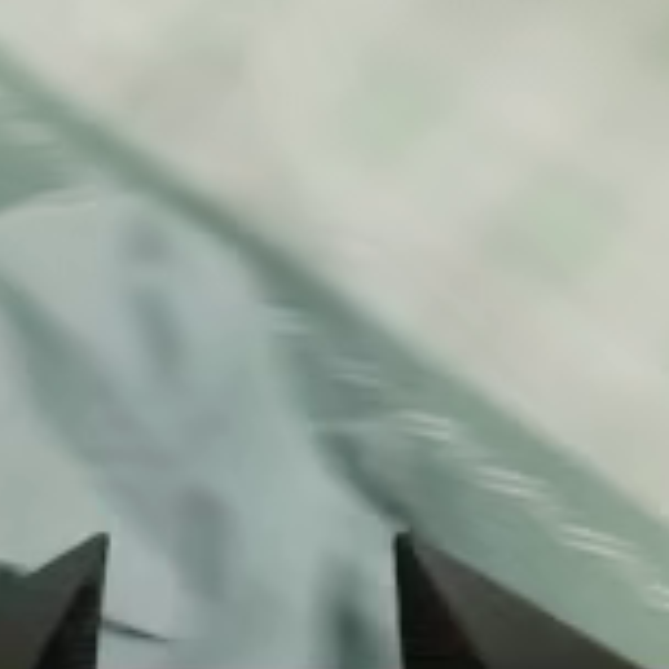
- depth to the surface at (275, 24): 0.39 metres.
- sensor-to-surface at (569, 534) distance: 0.33 metres.
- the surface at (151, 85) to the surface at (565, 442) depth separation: 0.05 metres.
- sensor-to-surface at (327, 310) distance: 0.36 metres.
